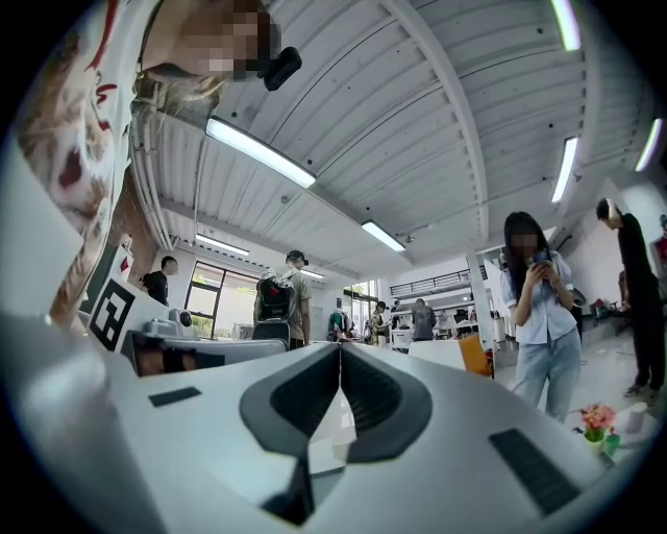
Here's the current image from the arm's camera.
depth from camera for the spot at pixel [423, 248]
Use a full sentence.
The camera sees the spot at pixel [423, 248] at a depth of 12.0 feet.
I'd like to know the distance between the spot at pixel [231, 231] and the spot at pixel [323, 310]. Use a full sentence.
The distance of the spot at pixel [231, 231] from the spot at pixel [323, 310] is about 13.3 feet.
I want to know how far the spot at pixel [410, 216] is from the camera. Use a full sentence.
Relative to the camera, the spot at pixel [410, 216] sits at a depth of 8.6 feet.
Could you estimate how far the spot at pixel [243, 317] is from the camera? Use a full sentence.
The camera's distance to the spot at pixel [243, 317] comes out to 14.5 feet.
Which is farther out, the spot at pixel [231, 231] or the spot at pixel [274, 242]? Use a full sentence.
Between the spot at pixel [231, 231] and the spot at pixel [274, 242], the object deeper in the scene is the spot at pixel [274, 242].
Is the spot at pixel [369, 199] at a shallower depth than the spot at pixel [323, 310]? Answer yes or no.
Yes
